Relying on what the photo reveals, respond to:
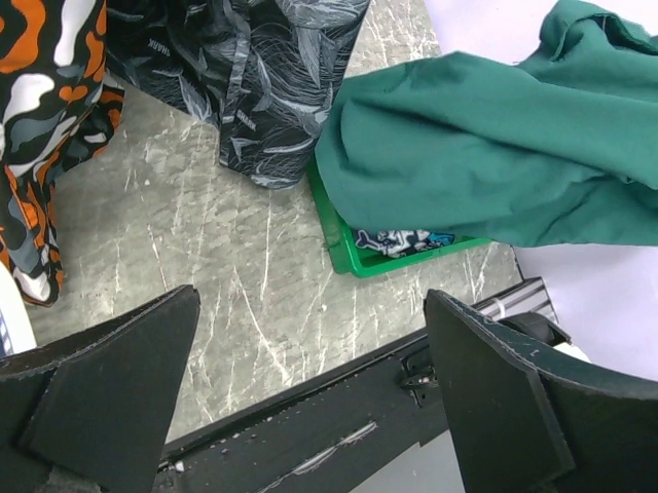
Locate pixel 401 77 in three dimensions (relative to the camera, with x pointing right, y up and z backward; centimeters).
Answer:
(7.3, 17.0, -39.6)

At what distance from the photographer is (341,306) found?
0.511m

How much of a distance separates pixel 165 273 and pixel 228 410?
0.505 ft

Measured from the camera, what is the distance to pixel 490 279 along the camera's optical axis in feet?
2.248

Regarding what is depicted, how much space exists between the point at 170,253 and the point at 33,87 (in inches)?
8.92

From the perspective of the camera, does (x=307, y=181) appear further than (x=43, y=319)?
Yes

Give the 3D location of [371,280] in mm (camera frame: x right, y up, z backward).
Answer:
(60, -43, -547)

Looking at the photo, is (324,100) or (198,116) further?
(198,116)

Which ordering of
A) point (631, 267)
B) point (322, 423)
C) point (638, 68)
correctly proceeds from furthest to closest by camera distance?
point (631, 267)
point (322, 423)
point (638, 68)

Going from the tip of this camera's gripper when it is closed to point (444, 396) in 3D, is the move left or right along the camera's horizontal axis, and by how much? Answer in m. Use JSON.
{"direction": "right", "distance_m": 0.043}

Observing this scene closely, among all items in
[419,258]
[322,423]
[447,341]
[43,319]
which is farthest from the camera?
[419,258]

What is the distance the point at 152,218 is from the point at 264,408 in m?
0.233

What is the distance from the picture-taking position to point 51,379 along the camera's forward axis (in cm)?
7.0

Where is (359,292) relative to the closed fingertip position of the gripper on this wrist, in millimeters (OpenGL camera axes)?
(48, -39, -382)

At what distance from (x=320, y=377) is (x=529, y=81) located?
36.6cm

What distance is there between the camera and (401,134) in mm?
394

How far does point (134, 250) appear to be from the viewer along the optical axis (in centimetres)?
39.8

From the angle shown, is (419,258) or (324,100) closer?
(324,100)

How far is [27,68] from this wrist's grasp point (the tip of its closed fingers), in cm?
18.5

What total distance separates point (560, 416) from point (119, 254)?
1.329 feet

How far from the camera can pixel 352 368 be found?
0.498m

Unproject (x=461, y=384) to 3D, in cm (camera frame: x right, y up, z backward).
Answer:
(3.7, -3.8, -11.2)

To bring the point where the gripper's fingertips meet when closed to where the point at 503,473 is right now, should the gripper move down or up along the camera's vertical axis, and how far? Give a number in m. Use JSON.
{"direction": "down", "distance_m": 0.031}

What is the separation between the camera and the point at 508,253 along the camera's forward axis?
0.731 m

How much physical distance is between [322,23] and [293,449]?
40.6cm

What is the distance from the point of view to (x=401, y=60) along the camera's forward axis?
2.298 ft

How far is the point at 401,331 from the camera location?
1.814ft
